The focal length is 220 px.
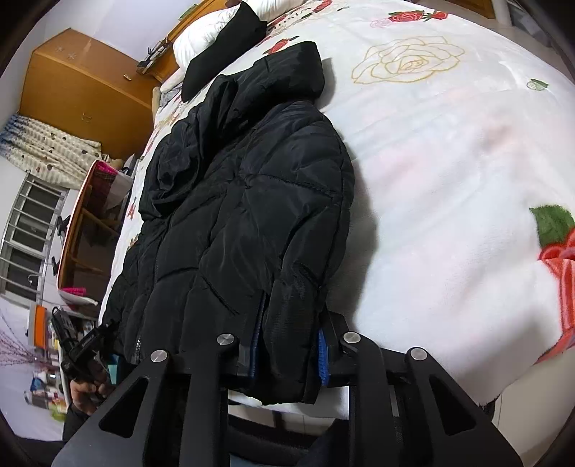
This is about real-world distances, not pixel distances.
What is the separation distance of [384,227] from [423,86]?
0.176m

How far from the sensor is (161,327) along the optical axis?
0.171 metres

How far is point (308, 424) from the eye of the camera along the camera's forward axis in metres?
0.482

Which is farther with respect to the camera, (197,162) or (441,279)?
(197,162)

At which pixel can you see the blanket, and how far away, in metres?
[449,179], 0.096 metres

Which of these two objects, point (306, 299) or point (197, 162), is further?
point (197, 162)

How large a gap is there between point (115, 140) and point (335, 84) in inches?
78.05

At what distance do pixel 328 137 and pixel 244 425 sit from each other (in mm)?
364

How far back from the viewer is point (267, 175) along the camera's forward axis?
14.9 centimetres

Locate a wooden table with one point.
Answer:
(70, 244)

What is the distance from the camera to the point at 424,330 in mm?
79

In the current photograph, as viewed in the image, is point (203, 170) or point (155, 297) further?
point (203, 170)

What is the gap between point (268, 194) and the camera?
5.34 inches

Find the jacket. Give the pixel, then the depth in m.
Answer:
[234,215], 0.165 m

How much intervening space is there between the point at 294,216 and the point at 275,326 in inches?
2.15

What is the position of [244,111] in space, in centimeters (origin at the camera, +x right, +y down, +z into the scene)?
(-5.5, -17.2, 25.4)

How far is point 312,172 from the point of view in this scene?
122 mm

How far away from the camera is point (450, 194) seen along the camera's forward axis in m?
0.094

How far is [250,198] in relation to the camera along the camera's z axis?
0.147 m

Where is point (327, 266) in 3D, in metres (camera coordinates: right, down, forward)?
(0.019, 0.012, 0.101)
